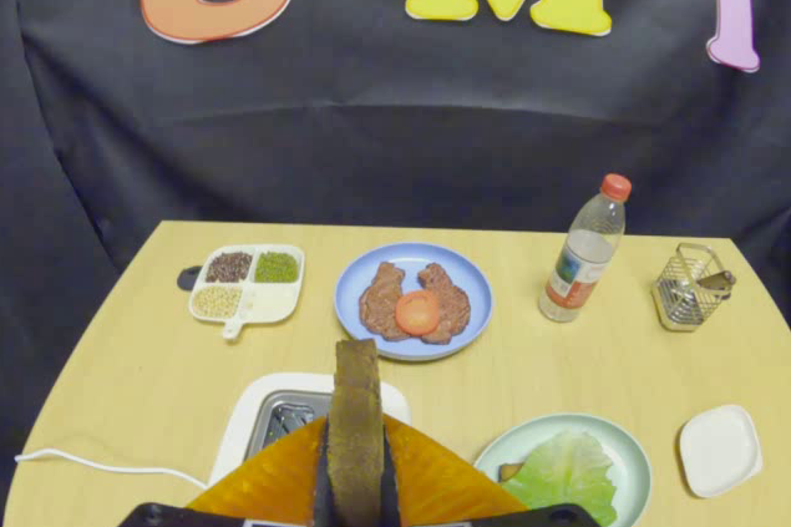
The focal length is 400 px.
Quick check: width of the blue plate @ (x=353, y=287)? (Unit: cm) About 20.4cm.
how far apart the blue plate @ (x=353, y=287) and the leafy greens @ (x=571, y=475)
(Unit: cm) About 37.2cm.
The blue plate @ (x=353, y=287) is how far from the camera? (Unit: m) About 0.520m.
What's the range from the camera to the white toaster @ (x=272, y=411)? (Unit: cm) About 23.8cm.
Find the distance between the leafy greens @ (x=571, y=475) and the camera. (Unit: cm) About 28.3cm.
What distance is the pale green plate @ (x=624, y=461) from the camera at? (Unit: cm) About 28.6cm.
